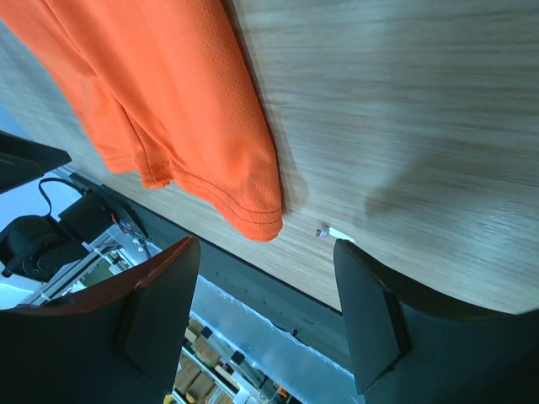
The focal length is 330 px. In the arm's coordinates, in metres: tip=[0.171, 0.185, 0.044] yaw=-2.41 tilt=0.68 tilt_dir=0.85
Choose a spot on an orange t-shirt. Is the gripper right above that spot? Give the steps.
Orange t-shirt: pixel (150, 73)
Going straight down, the gripper lands at: (308, 195)
Gap right in the image: about -0.098 m
Gap up in the image: about 0.032 m
Image right, in the arm's axes = (cos(yaw), sin(yaw)) = (cos(-2.41), sin(-2.41)) = (-0.744, -0.668)
Image up, in the arm's axes = (-sin(yaw), cos(yaw)) = (0.668, -0.744)
Move = gap right * image right + gap up * image up = -0.098 * (-0.744, -0.668) + 0.032 * (0.668, -0.744) = (0.094, 0.042) m
New position = tip + move = (0.171, 0.185) + (0.094, 0.042) = (0.265, 0.227) m
Distance to move = sqrt(0.094^2 + 0.042^2) = 0.103 m
Lined up (within 0.02 m)? 0.103 >= 0.02, so no
